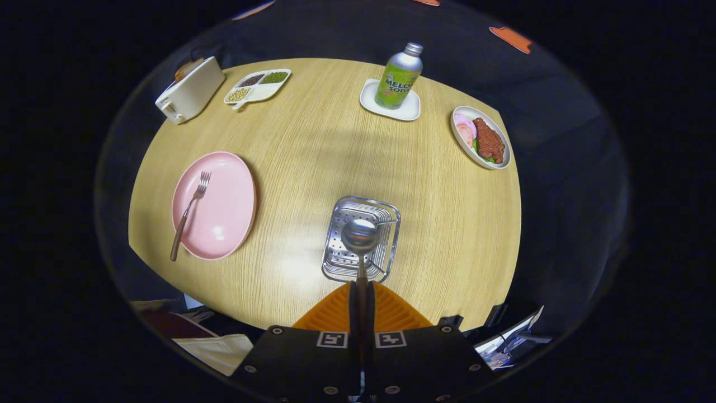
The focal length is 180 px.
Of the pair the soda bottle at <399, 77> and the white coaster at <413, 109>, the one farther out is the white coaster.
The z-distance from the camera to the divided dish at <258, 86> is 29.2 cm.
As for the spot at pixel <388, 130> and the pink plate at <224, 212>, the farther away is the spot at pixel <388, 130>.
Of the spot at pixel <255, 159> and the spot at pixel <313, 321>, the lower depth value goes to the spot at pixel <313, 321>.
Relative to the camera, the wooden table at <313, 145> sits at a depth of 30.9 cm.
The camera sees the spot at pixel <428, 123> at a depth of 36.1 cm.
